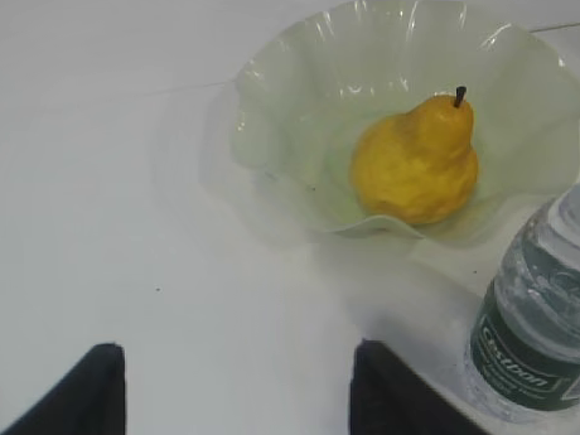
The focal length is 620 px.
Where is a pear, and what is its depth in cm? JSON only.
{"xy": [416, 165], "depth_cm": 35.2}
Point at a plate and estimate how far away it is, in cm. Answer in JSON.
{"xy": [291, 92], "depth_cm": 45.0}
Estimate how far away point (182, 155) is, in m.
0.459
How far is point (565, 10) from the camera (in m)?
0.511
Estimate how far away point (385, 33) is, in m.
0.464
